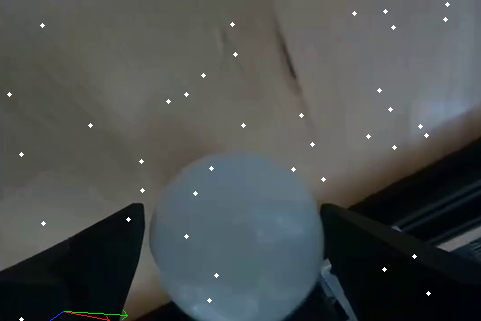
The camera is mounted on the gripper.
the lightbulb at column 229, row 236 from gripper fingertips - 2.4 centimeters
